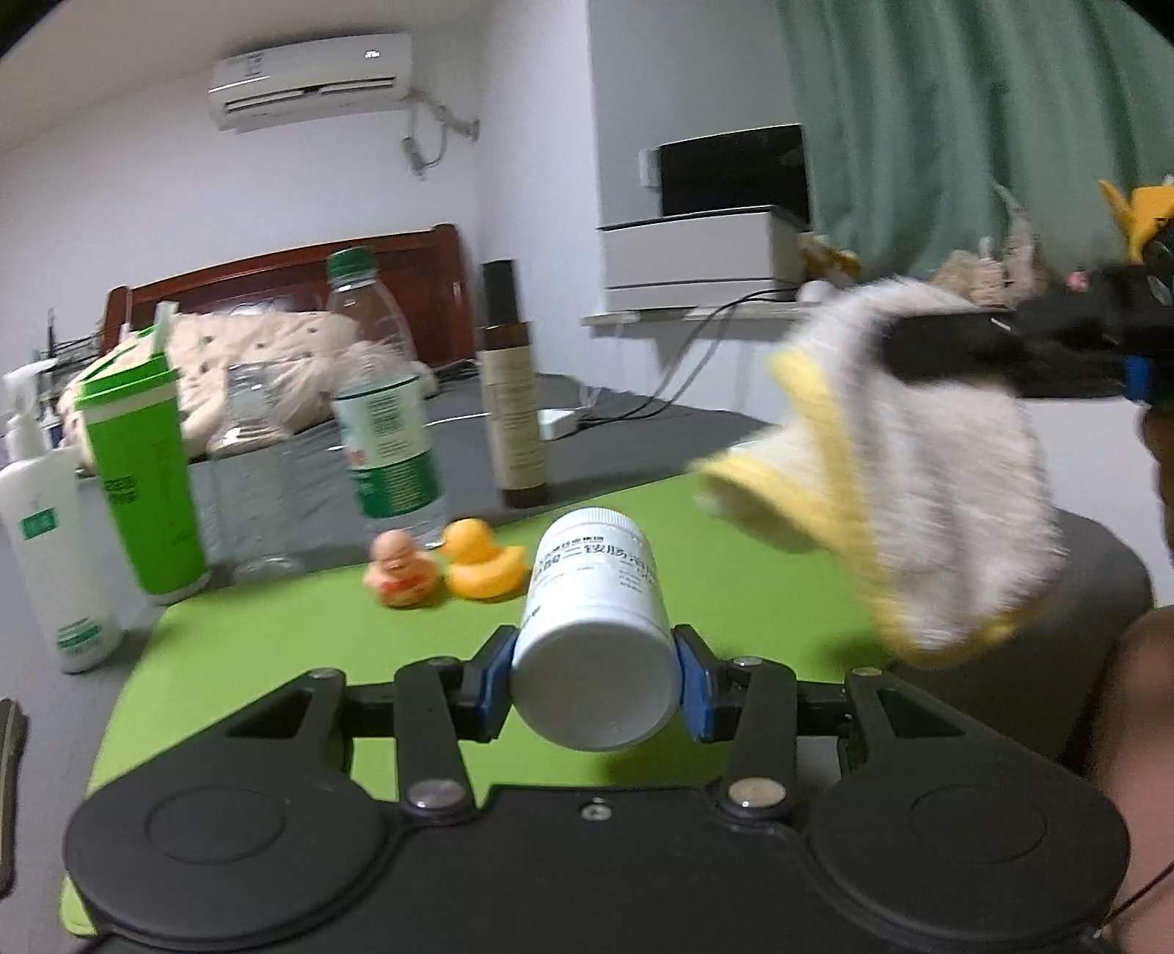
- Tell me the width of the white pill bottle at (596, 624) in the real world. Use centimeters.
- That'd be about 3.6 cm.
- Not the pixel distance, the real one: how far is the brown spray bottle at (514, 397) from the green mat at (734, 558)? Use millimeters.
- Around 211 mm.
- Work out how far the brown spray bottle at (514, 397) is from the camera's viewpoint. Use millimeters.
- Approximately 416 mm.
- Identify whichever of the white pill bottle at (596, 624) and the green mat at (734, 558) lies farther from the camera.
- That's the green mat.
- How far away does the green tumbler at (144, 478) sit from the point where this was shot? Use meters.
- Close to 0.271 m.
